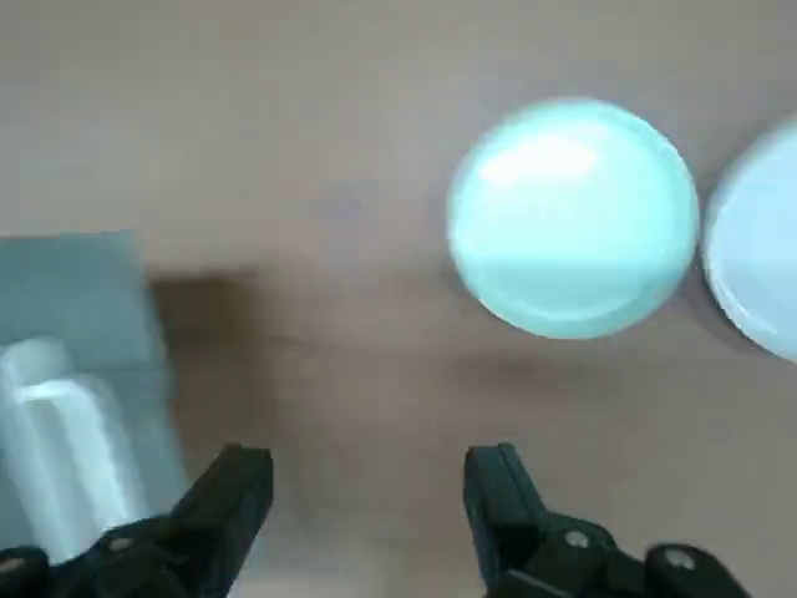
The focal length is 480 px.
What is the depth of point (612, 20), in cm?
36.5
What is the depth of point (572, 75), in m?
0.378
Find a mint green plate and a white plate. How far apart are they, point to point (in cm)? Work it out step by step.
Mint green plate: pixel (574, 214), depth ≈ 39.4 cm
White plate: pixel (751, 223), depth ≈ 36.5 cm
Offset in the image plane ≈ 12.7 cm
Depth offset = 39.4 − 36.5 = 2.9 cm
Total distance = √(offset in the image plane² + depth offset²) = √(12.7² + 2.9²) = 13.0 cm
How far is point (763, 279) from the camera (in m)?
0.371
